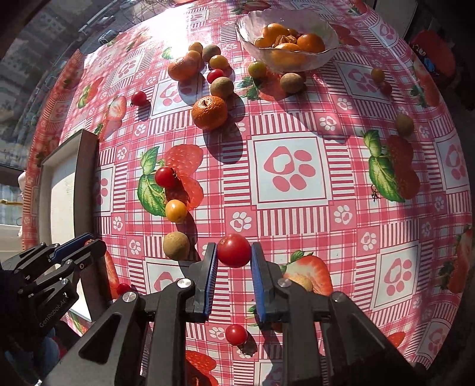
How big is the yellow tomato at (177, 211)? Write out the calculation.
True size ~ 2.2 cm
Opposite edges: (165, 206), (186, 216)
Size in the image = sqrt((186 - 165)**2 + (216 - 206)**2) = 23 px
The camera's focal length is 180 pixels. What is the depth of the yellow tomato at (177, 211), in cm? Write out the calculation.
Distance from the camera = focal length * true size / size in the image = 180 * 2.2 / 23 = 17.2 cm
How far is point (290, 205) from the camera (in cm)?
16.0
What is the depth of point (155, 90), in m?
0.210
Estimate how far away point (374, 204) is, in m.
0.142
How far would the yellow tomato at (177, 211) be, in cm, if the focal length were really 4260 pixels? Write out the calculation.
Distance from the camera = focal length * true size / size in the image = 4260 * 2.2 / 23 = 407.5 cm
